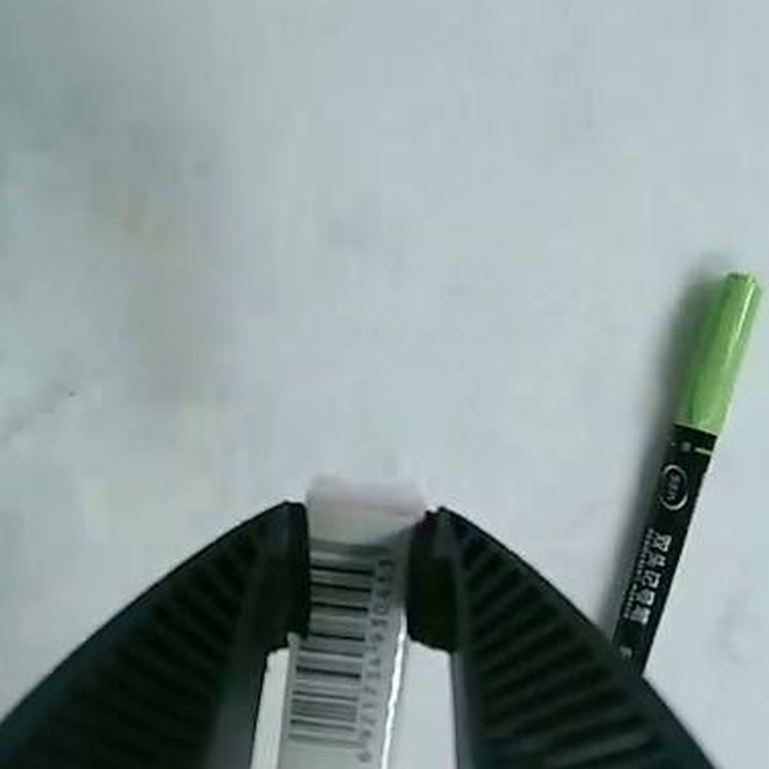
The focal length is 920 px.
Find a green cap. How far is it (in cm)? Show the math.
Position in the image: (725, 336)
Opposite edges: (697, 427), (742, 275)
Size in the image = √((742 - 697)² + (427 - 275)²) = 159 px
Physical size ≈ 4.1 cm
Distance from the camera = focal length × physical size / size in the image = 920 × 4.1 / 159 = 23.7 cm
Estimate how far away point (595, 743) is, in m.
0.090
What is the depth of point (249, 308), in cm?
23.3
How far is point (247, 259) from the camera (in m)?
0.232
